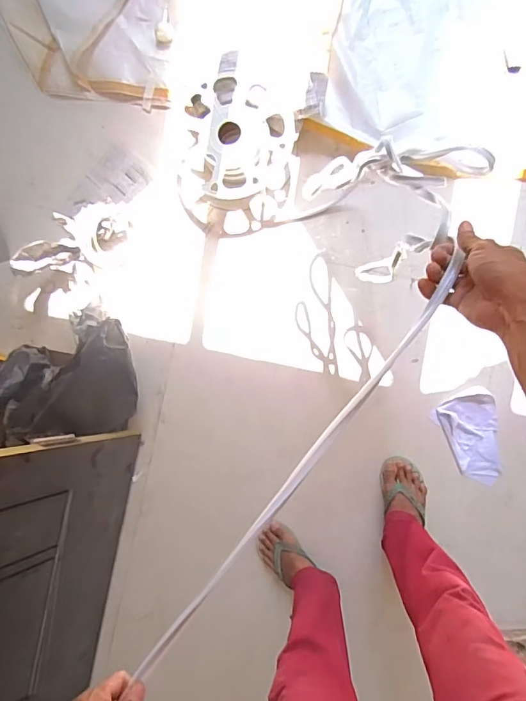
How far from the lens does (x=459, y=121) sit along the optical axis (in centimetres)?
115.2

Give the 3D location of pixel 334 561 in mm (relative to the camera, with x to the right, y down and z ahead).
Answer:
(187, 555, 1211)

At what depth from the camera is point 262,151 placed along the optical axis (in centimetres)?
111.1

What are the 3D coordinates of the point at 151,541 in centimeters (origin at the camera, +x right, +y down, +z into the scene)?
(-30.1, 51.5, 124.5)

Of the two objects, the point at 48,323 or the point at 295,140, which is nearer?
the point at 295,140

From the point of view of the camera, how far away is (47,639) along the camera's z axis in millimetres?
1074

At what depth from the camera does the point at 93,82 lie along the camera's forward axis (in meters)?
1.240

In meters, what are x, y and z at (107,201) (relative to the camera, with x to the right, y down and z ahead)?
(-0.404, -0.387, 1.197)

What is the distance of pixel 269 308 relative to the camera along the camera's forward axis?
1201mm

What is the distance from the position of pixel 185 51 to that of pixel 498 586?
154.9 cm

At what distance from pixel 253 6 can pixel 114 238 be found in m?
0.697

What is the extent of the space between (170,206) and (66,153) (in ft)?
1.061

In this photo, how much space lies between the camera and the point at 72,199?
124.5cm

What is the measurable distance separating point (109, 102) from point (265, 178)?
1.585 feet

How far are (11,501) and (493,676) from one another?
894mm

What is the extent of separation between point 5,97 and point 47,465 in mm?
999

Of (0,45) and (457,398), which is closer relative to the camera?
(457,398)

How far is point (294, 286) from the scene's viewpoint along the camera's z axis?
118.7 cm

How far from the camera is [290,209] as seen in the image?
1.195 m

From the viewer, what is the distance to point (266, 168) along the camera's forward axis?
112.9cm
